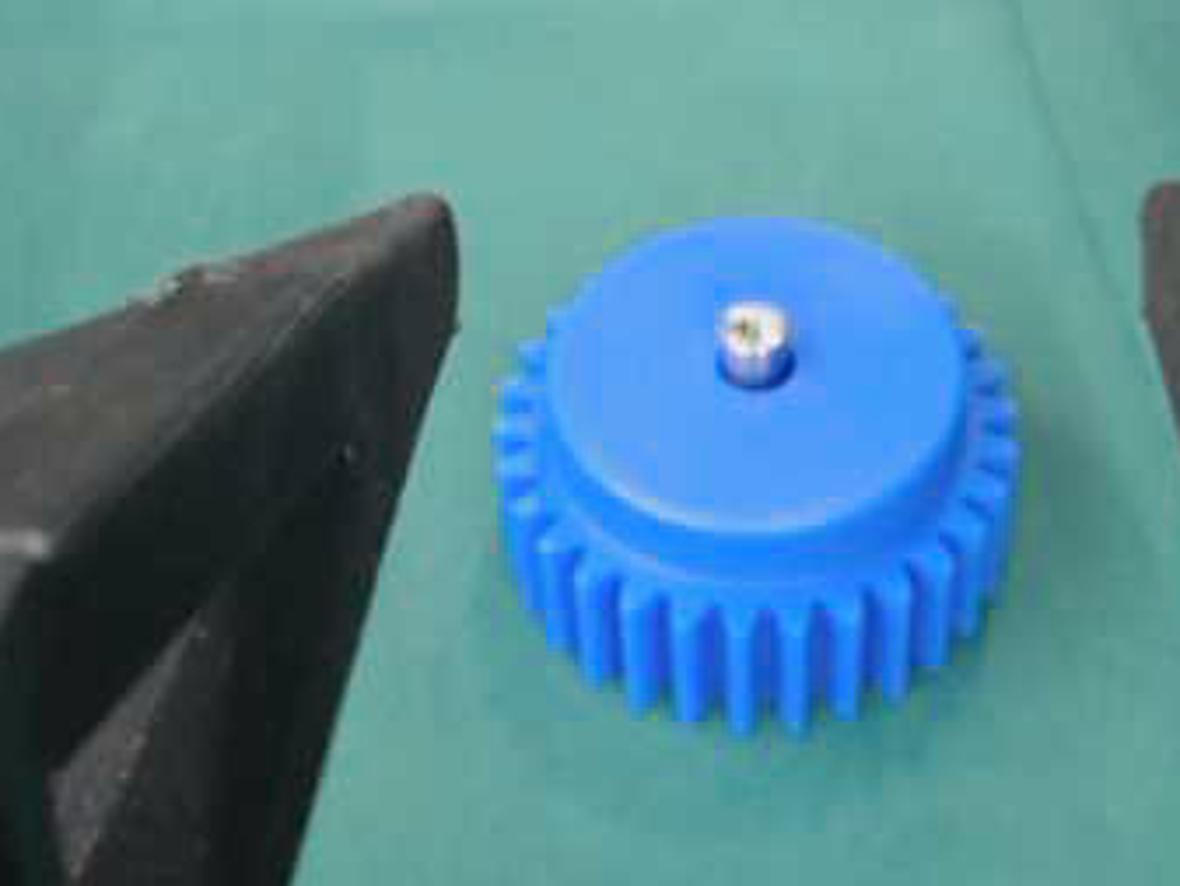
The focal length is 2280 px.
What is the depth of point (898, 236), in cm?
47.4
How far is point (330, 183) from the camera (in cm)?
48.4
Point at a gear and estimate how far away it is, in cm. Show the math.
Location: (761, 439)
Edge pixels: (498, 474), (1017, 474)
Size in pixels = 1017 - 498 = 519 px
True size ≈ 8.9 cm
Distance = focal length × true size / size in pixels = 2280 × 8.9 / 519 = 39.1 cm
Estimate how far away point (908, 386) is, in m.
0.387
